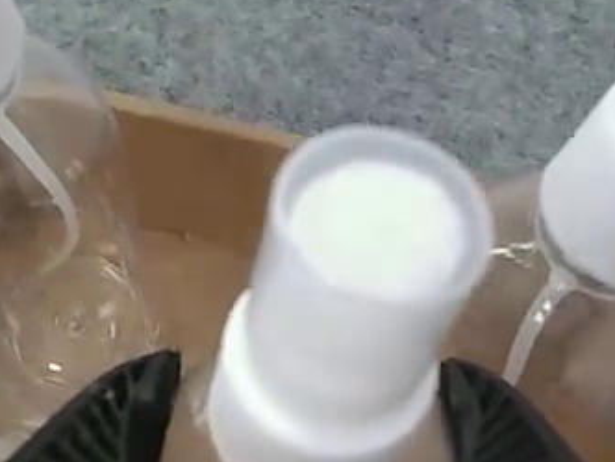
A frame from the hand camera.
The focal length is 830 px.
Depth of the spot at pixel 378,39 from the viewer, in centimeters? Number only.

27.6

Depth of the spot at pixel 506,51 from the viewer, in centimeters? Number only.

27.2

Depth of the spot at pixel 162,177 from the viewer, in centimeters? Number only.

22.1

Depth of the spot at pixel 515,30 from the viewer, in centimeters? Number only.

27.6

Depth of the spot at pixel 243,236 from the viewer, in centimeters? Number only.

23.3

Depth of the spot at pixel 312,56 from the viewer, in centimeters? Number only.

27.2

